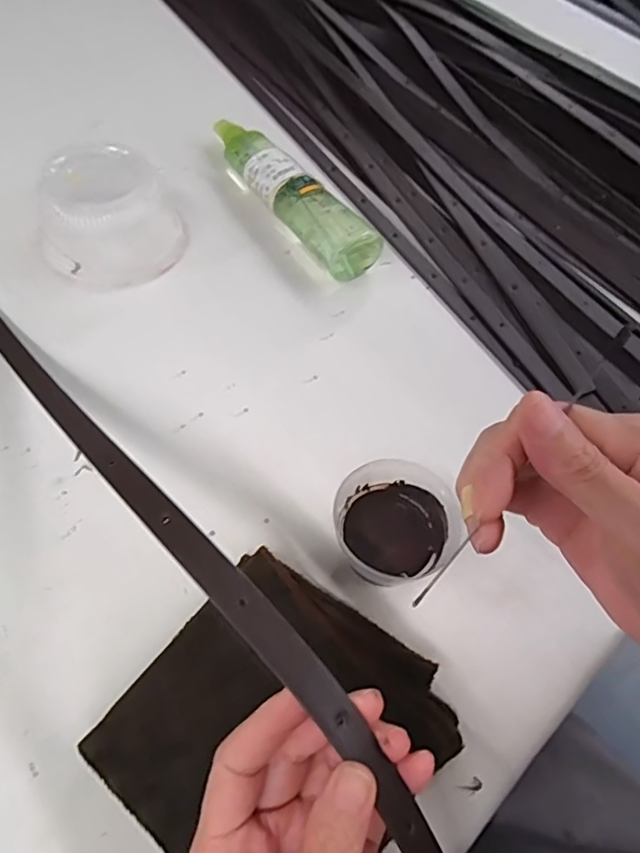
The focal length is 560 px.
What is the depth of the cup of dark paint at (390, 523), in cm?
31.0
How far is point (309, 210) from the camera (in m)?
0.457
